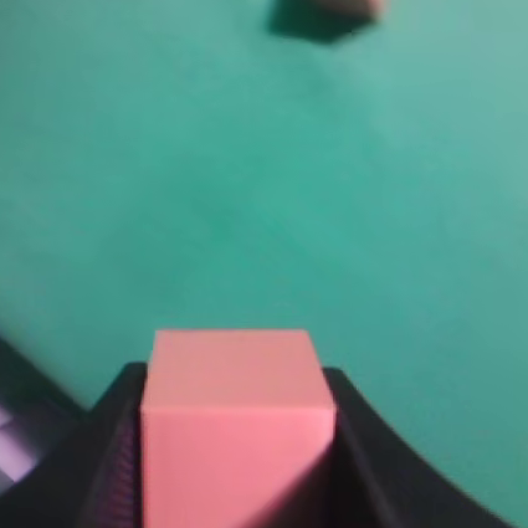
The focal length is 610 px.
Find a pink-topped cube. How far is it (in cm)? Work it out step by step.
Location: (239, 405)
Edges: (142, 439), (332, 439)
Span in pixels = 332 − 142 = 190 px
Real span ≈ 3.1 cm
Depth = focal length × real span ÷ span in pixels = 610 × 3.1 ÷ 190 = 10.0 cm
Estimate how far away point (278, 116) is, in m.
0.281
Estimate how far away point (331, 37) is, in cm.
27.3
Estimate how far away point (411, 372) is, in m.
0.265
